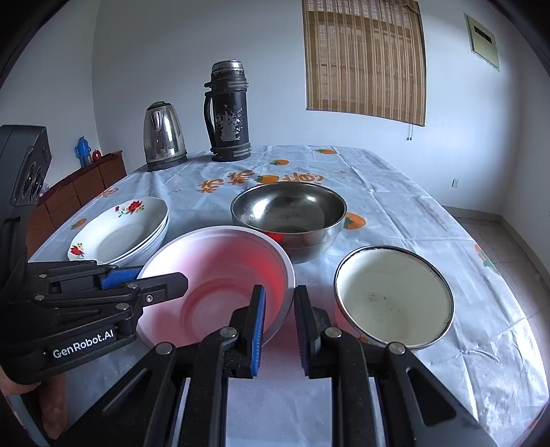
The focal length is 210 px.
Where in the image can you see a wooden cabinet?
[79, 186]

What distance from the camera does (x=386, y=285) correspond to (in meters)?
0.187

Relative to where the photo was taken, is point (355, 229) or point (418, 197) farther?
point (418, 197)

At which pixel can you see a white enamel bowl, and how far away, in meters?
(394, 297), 0.183 meters

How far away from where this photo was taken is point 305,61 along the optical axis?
1.340m

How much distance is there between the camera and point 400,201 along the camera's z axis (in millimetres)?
371

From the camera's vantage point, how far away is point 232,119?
1.800 feet

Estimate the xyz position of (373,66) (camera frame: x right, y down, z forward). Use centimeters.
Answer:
(85.1, -150.6, 126.9)

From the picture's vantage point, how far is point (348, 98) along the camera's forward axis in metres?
1.500

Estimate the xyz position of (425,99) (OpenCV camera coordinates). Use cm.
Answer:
(141.2, -130.4, 131.3)

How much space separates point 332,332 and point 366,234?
22.9cm

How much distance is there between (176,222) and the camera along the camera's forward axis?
1.058ft

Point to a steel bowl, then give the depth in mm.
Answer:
[289,213], 264 mm

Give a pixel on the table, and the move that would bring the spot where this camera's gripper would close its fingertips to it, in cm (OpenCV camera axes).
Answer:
[395, 192], offset (26.0, -13.4, 27.6)

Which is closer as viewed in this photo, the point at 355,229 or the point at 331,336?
the point at 331,336

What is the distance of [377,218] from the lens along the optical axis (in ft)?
1.040

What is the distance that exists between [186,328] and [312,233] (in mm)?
136

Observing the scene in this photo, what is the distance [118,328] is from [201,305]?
10.4 cm

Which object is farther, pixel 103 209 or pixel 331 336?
pixel 103 209

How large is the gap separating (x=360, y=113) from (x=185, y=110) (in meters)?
1.639

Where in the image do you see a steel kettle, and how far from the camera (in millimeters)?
(164,135), 590 millimeters

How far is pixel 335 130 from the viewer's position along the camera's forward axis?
1.666 metres

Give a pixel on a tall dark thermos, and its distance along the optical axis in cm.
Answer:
(228, 111), 53.3 cm
